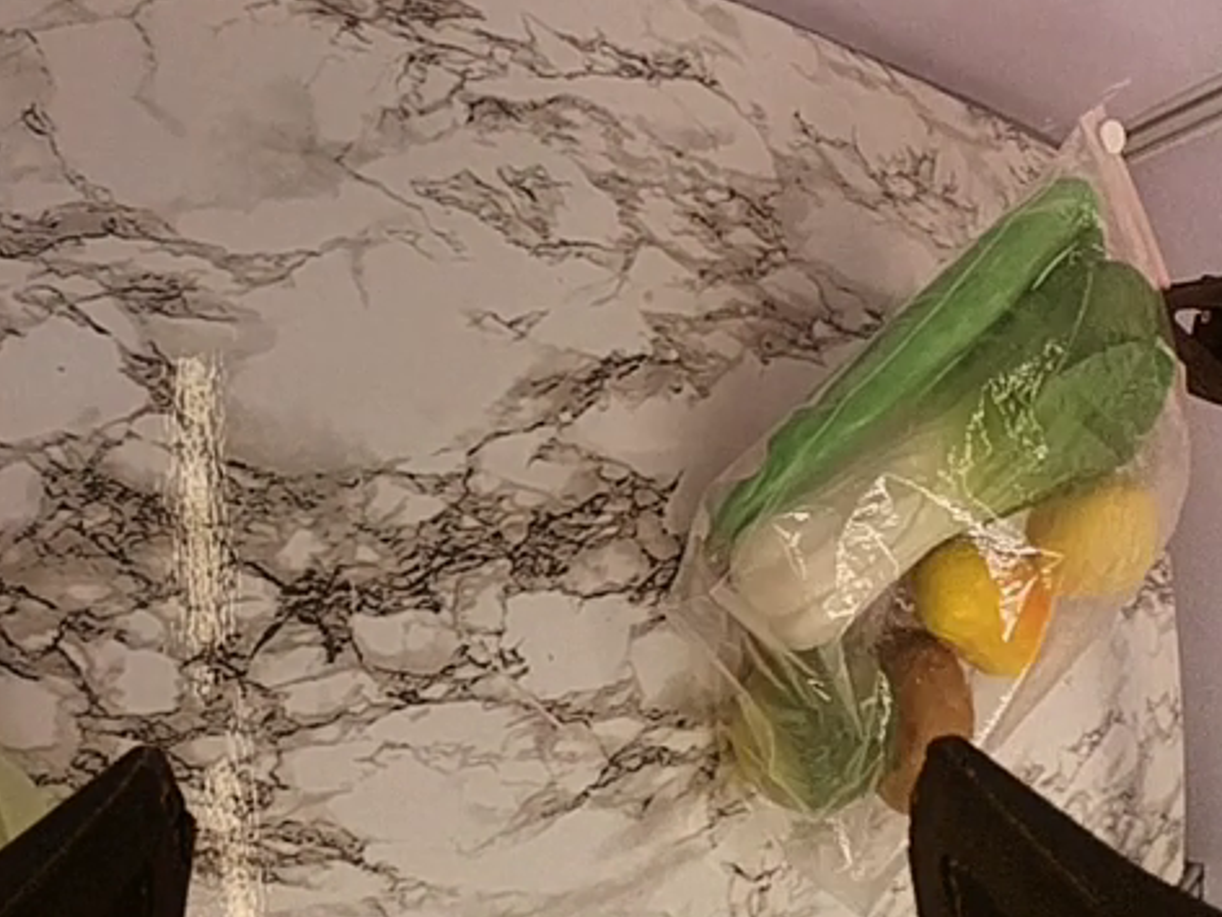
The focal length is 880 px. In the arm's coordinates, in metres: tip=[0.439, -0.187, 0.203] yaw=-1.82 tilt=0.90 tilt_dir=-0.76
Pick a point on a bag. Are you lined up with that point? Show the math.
Bag: at (938, 516)
Going straight down, the gripper lands at: (232, 687)
Offset right in the image ≈ 0.209 m
Offset up in the image ≈ 0.052 m
Image right, in the arm's axes = (cos(yaw), sin(yaw)) = (cos(-1.82), sin(-1.82)) = (-0.247, -0.969)
Image up, in the arm's axes = (-sin(yaw), cos(yaw)) = (0.969, -0.247)
Move = offset right * image right + offset up * image up = 0.209 * (-0.247, -0.969) + 0.052 * (0.969, -0.247) = (-0.001, -0.215) m
New position = tip + move = (0.439, -0.187) + (-0.001, -0.215) = (0.438, -0.402) m
Distance to move = sqrt((-0.001)^2 + (-0.215)^2) = 0.215 m
Lined up (within 0.02 m)? 0.215 >= 0.02, so no
